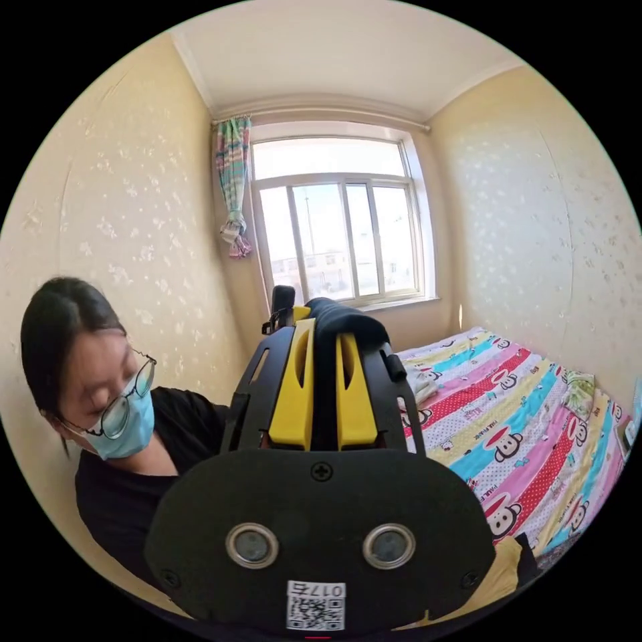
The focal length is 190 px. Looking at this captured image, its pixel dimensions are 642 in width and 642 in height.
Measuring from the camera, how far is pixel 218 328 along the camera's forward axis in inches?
48.02

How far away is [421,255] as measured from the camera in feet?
6.09

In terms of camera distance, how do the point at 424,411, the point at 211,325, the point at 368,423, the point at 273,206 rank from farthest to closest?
the point at 273,206 > the point at 211,325 > the point at 424,411 > the point at 368,423

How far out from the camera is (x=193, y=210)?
898 millimetres

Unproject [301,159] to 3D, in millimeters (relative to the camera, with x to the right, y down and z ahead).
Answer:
(-204, -1660, 1399)

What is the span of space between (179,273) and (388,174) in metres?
2.15

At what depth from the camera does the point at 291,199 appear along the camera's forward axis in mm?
1515

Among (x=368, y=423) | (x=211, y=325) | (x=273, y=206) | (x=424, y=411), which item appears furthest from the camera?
(x=273, y=206)

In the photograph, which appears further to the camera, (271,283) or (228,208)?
(271,283)

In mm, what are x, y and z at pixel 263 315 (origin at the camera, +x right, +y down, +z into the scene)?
(-526, -111, 1636)

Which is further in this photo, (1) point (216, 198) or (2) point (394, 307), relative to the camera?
(2) point (394, 307)

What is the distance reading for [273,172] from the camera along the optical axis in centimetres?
141.1

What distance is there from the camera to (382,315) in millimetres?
1757

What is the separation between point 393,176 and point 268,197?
1350mm

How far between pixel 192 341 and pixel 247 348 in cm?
85.5

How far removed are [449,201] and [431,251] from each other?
64.0 cm

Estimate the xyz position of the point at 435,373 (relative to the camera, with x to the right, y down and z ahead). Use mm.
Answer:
(770, 312, 1111)

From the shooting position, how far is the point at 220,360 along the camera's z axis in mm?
1171

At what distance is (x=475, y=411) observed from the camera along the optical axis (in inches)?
28.34

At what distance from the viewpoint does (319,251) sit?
1.72 meters

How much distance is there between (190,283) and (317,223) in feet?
4.16

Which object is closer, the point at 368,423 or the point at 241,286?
the point at 368,423

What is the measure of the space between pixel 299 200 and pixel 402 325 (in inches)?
63.40
